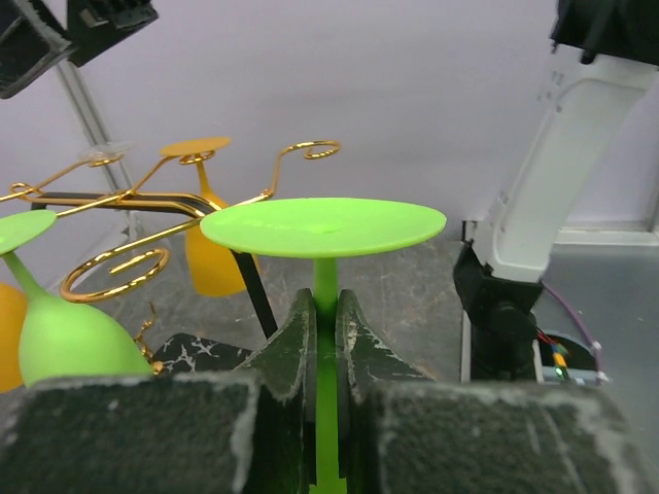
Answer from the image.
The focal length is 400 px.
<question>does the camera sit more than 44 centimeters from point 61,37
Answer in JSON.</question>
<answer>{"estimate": false}</answer>
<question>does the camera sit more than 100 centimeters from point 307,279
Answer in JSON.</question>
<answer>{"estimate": false}</answer>
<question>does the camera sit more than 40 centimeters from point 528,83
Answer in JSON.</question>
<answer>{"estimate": true}</answer>
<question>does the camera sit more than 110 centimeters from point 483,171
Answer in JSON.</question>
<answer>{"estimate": false}</answer>
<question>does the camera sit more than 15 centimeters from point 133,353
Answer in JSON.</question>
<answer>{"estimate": true}</answer>
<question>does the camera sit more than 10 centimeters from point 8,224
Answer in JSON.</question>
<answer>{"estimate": true}</answer>
